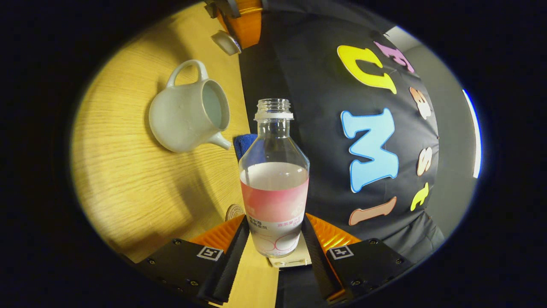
<question>Depth of pixel x=301, y=111 from the viewer?</question>
<answer>47.3cm</answer>
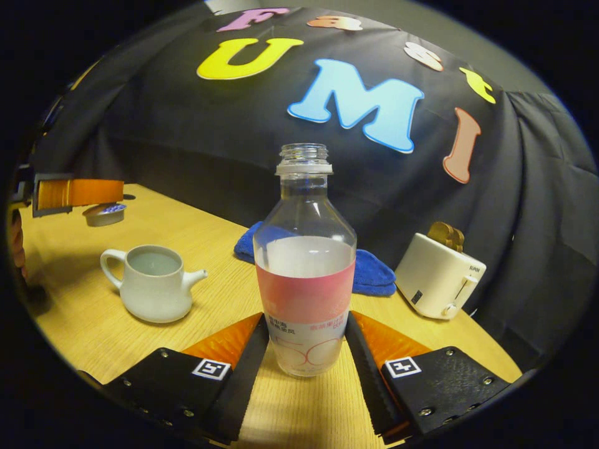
<question>Depth of pixel x=179, y=138 from the viewer?</question>
<answer>48.1cm</answer>
